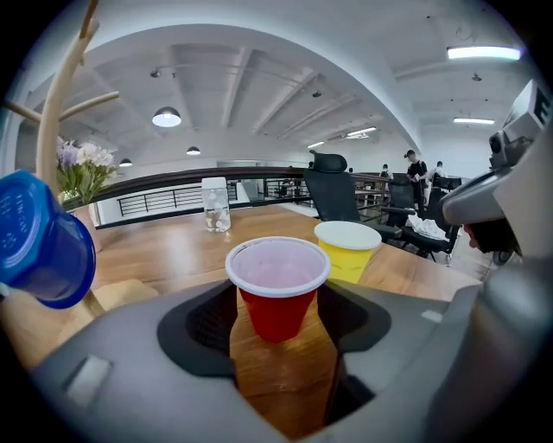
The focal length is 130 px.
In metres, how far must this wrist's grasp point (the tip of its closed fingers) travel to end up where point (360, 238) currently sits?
0.087

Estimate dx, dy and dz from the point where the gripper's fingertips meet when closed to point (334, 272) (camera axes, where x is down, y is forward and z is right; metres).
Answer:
(0.007, 0.019, 0.053)

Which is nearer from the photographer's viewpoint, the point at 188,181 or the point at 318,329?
the point at 318,329

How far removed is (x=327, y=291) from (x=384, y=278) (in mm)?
158

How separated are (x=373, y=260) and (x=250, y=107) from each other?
5380 millimetres

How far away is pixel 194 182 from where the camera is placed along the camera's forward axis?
25.75 inches

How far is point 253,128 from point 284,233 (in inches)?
260.25

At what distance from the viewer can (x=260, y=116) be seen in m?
4.345

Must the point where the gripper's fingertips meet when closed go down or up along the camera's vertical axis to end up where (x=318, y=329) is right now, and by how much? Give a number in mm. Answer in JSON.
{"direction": "down", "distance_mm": 56}

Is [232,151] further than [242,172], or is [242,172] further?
[232,151]

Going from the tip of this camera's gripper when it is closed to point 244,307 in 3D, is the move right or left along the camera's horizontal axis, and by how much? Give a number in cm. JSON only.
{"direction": "left", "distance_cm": 4.7}

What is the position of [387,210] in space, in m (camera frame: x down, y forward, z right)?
(-0.048, 0.779, 0.779)

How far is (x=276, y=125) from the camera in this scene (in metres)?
4.996

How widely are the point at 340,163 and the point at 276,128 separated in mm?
5686

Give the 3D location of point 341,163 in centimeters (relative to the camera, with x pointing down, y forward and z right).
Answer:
(-41.8, 90.5, 48.2)

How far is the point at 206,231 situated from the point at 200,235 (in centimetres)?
3.1

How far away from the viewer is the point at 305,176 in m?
0.760

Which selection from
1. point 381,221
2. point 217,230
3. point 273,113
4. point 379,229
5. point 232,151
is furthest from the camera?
point 232,151

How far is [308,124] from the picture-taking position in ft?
15.041

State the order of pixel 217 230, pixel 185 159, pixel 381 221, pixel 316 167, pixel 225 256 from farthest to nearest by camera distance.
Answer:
1. pixel 185 159
2. pixel 381 221
3. pixel 316 167
4. pixel 217 230
5. pixel 225 256

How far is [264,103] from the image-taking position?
351.3cm

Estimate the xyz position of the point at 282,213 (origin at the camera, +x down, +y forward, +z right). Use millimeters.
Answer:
(-18, 541, 17)

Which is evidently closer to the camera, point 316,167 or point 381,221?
point 316,167

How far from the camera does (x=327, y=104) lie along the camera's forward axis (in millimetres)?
3129

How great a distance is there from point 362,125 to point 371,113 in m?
0.843

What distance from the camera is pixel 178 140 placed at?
415.6 centimetres

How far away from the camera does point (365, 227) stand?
147 millimetres
